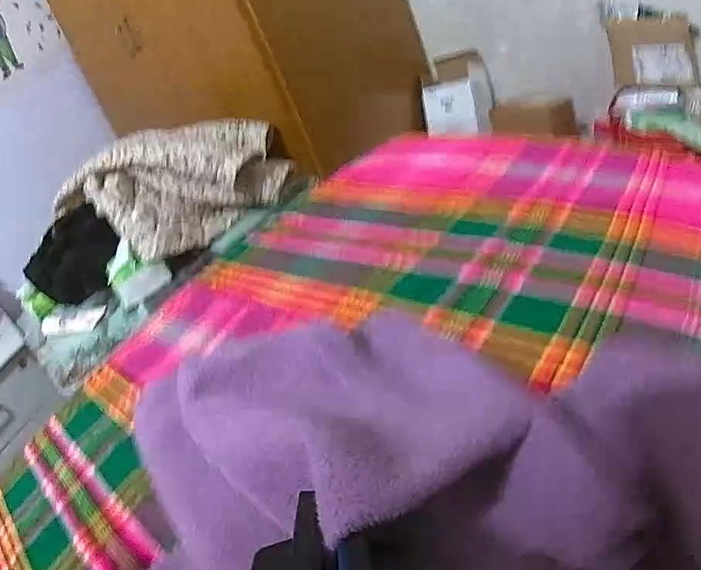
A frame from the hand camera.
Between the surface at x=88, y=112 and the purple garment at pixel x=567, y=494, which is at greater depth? Probably the surface at x=88, y=112.
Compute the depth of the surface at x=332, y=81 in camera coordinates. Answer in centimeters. That's 101.4 cm.
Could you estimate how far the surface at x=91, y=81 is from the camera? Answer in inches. About 50.0 in.
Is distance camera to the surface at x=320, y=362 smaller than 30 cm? yes
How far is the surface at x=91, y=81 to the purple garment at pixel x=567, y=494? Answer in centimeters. About 162.6 cm.
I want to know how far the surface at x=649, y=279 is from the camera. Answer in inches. 9.5 in from the camera.
